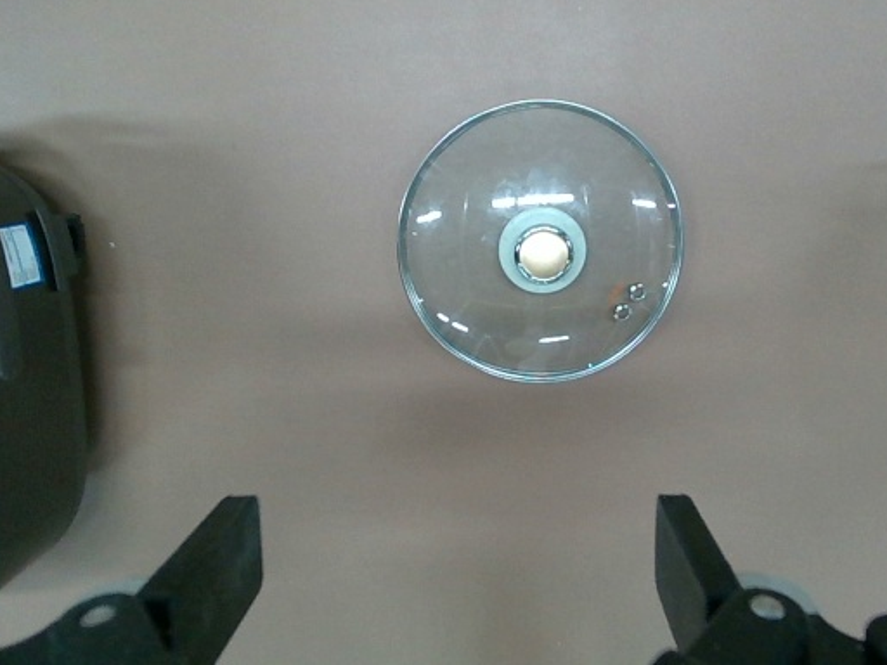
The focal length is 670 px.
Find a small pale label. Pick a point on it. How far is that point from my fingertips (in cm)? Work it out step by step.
Where the fingertips would meet: at (460, 510), depth ≈ 16.4 cm
Small pale label: at (23, 257), depth ≈ 47.6 cm
Ahead = object depth − fingertip depth = 47.6 − 16.4 = 31.2 cm
Right of the fingertips ≈ -33.2 cm
Down from the fingertips ≈ -6.2 cm
Straight-line distance = √(ahead² + right² + down²) = √(31.2² + (-33.2)² + (-6.2)²) = 46.0 cm
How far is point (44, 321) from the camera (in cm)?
49.6
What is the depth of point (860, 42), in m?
0.54
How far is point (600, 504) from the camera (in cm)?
59.8
